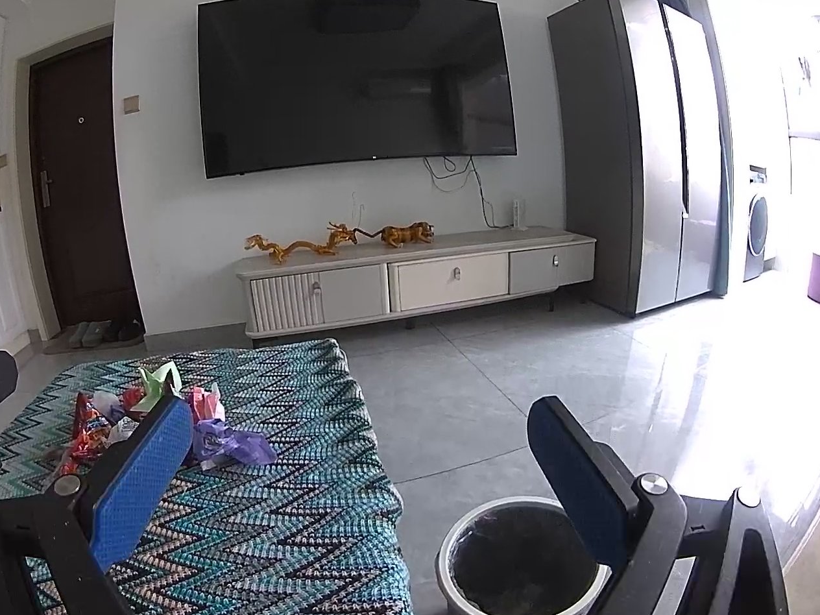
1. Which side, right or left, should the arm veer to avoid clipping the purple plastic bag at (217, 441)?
right
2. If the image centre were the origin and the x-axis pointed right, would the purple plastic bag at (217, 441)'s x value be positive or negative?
negative
